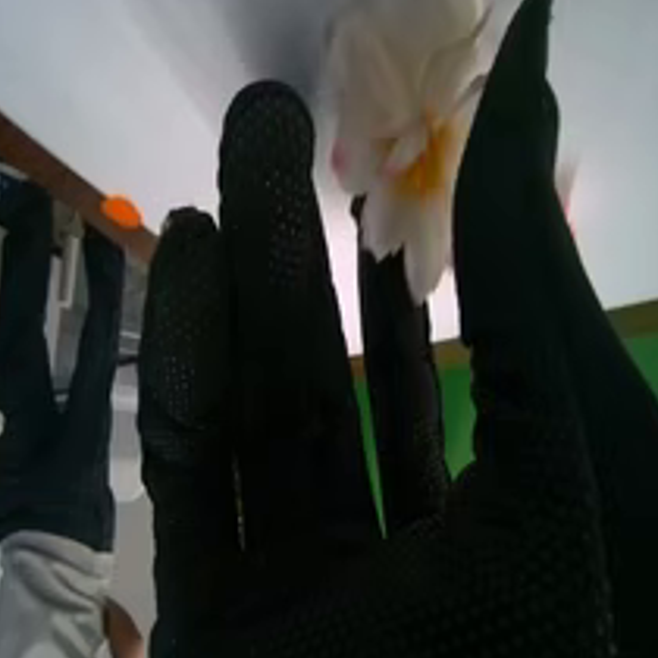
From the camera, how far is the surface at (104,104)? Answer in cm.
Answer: 12.7 cm
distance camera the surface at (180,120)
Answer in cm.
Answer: 13.2 cm
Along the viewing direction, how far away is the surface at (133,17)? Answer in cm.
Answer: 10.5 cm
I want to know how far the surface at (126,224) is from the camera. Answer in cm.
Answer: 17.8 cm
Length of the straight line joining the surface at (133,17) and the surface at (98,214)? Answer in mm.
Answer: 88 mm
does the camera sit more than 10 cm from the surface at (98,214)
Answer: Yes
